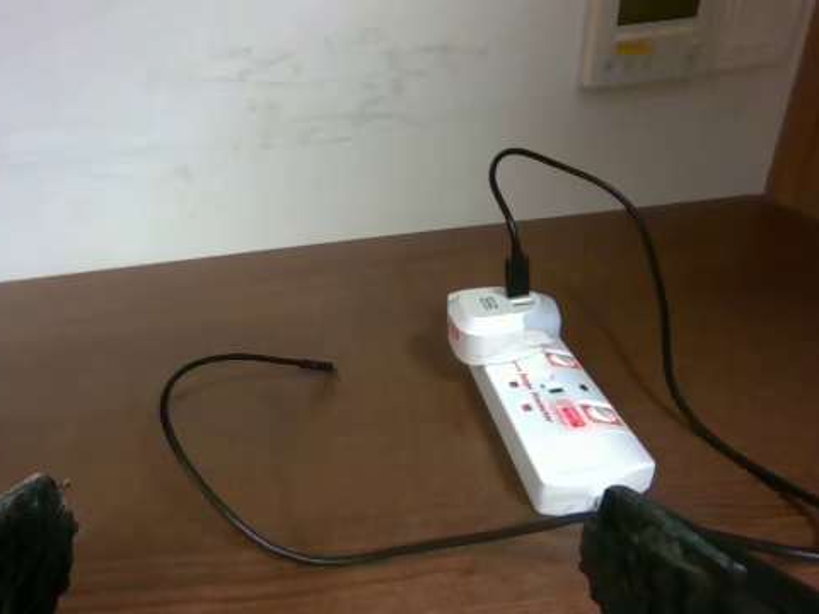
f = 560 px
Question: Test item: indicate whether the white power strip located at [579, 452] is located left or right of the gripper.
Answer: right

Question: Depth estimate for the white power strip, please.
Answer: 291 mm

